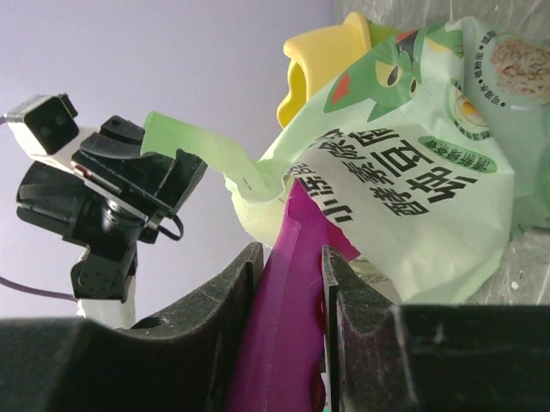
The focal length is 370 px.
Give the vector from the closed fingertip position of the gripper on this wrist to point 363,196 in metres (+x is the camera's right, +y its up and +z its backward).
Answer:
(0.035, 0.023, -0.028)

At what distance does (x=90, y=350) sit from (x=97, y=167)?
1.130 ft

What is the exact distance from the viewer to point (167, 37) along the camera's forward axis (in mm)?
855

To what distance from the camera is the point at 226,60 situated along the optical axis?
0.86 metres

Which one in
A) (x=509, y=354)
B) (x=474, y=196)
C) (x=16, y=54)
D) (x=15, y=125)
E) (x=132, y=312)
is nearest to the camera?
(x=509, y=354)

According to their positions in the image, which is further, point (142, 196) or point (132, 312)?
point (132, 312)

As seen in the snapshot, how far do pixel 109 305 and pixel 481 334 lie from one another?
1.674 feet

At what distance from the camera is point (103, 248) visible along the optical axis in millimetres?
439

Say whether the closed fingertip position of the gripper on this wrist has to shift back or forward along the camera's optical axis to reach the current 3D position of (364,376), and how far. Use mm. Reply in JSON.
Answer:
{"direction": "back", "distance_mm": 97}

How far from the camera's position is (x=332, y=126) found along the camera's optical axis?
0.912 ft

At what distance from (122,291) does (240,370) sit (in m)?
0.43

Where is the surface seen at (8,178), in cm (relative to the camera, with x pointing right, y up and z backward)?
(-57.8, 6.1, -86.3)

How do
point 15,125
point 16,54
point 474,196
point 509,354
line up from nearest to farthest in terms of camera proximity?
point 509,354, point 474,196, point 15,125, point 16,54

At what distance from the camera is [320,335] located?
0.10 m

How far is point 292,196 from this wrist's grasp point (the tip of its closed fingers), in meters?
0.03

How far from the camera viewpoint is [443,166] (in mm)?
181

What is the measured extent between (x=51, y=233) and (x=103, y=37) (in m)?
0.45

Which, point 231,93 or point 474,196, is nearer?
point 474,196

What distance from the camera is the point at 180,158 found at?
337 millimetres

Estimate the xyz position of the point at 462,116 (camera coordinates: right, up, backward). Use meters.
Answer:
(0.094, 0.045, -0.177)

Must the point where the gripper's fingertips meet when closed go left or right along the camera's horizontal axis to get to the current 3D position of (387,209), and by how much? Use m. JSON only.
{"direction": "right", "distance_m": 0.045}

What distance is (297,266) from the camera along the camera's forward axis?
0.12 metres

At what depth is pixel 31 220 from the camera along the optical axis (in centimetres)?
42.0

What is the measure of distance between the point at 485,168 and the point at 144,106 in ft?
2.69

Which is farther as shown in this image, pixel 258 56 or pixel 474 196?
pixel 258 56

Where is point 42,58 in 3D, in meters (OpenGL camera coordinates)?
(-0.500, 0.319, -0.848)

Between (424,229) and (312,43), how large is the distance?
0.28 metres
